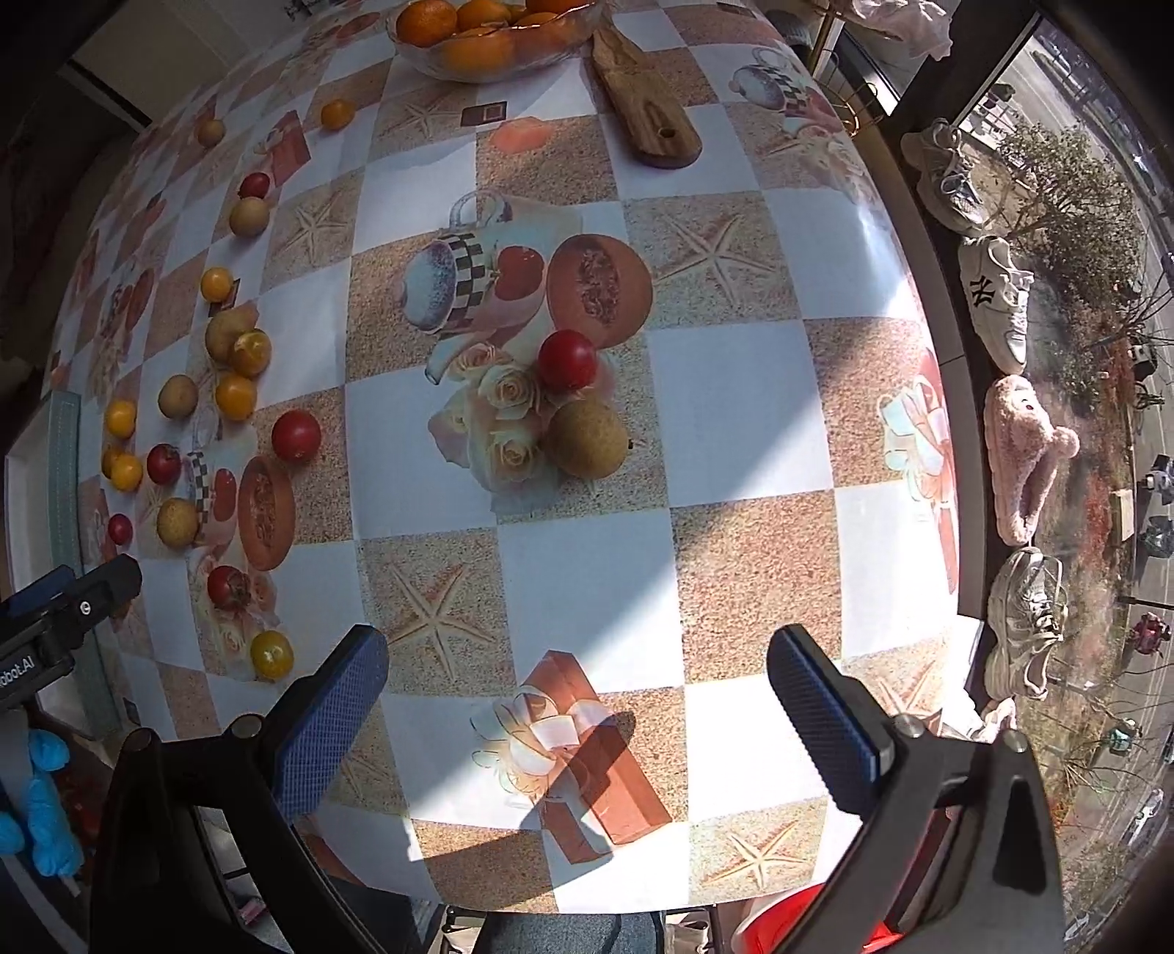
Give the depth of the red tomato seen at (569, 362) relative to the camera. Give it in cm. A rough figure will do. Close to 15 cm.
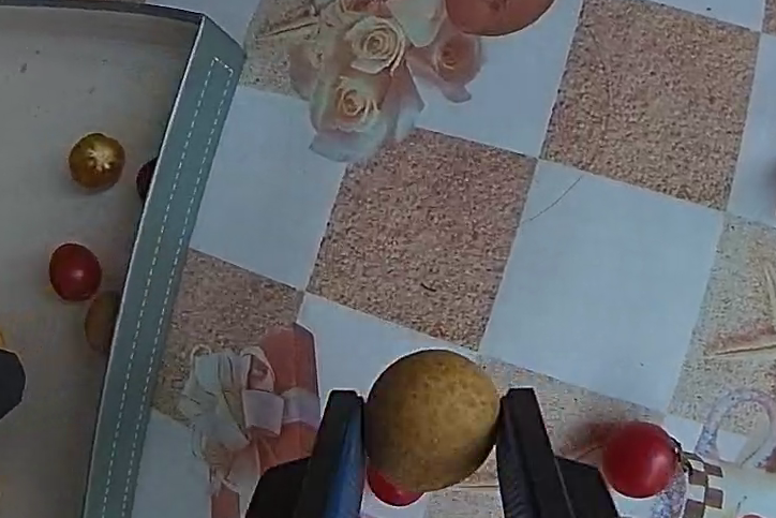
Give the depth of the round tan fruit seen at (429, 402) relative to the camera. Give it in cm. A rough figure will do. Close to 11 cm.
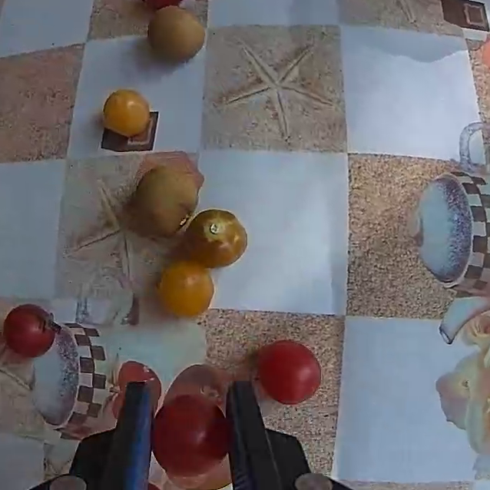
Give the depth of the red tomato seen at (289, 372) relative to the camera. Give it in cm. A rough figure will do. Close to 16 cm.
